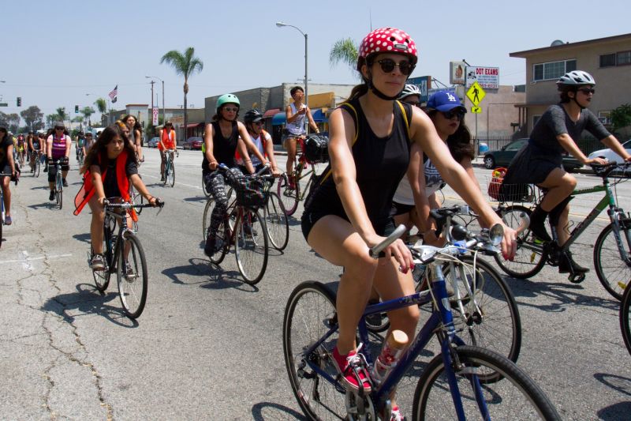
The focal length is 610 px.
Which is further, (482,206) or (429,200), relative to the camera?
(429,200)

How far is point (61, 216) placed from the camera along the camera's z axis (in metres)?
12.4

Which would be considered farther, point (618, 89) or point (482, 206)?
point (618, 89)

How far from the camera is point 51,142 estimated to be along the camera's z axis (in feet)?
49.2

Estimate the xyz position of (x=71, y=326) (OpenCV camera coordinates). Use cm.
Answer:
(-213, 101, 533)

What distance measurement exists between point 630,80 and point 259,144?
2834cm

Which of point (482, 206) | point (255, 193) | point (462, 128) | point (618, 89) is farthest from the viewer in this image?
point (618, 89)

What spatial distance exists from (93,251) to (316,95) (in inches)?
1955

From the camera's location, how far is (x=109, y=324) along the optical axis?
5383 millimetres

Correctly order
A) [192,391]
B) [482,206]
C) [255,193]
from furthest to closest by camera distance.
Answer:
[255,193] > [192,391] > [482,206]

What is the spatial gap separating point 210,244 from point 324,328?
4132 mm

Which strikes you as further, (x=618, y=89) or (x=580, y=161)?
(x=618, y=89)

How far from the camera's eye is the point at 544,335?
4777 millimetres

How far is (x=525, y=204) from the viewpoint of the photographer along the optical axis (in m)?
7.25

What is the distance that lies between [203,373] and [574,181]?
388 cm

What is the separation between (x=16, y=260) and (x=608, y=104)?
107ft

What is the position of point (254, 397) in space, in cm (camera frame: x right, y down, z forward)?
(-38, 117, 384)

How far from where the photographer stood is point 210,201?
24.4ft

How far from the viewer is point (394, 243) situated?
7.65 feet

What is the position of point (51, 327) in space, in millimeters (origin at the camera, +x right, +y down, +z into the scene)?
(-2295, 1015, 5316)

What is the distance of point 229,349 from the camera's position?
184 inches

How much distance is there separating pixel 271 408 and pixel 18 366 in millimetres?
2029

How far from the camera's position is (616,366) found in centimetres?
416
